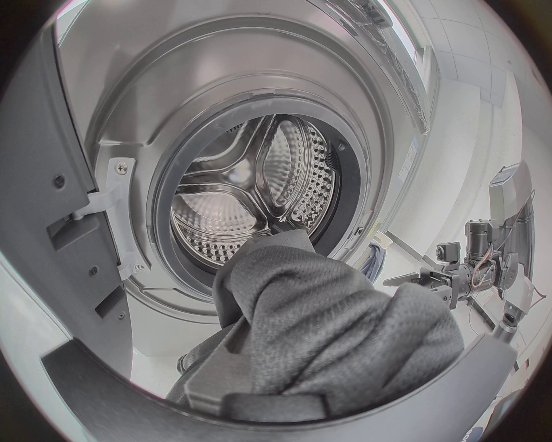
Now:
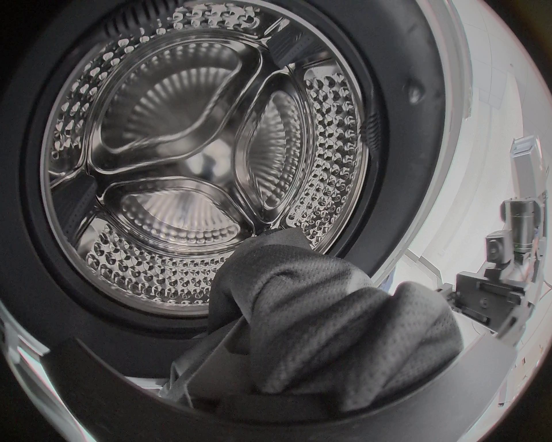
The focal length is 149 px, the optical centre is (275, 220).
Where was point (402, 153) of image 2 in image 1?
[347, 172]
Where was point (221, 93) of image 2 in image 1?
[246, 127]
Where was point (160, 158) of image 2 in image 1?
[203, 170]
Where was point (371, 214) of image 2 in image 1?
[338, 207]
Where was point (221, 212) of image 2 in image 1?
[243, 208]
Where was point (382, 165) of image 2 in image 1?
[340, 178]
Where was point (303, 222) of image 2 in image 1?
[303, 215]
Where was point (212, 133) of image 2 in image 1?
[240, 155]
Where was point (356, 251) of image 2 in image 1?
[330, 229]
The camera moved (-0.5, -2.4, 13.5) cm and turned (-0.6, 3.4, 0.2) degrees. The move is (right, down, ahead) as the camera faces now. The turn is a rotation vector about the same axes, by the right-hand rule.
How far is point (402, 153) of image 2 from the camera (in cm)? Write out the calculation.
In image 1: (347, 172)
Lens distortion: too large to triangulate
Depth by eye ≈ 9.8 cm
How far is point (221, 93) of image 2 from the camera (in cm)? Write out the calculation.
In image 1: (246, 127)
Lens distortion: too large to triangulate
Depth by eye ≈ 20.4 cm
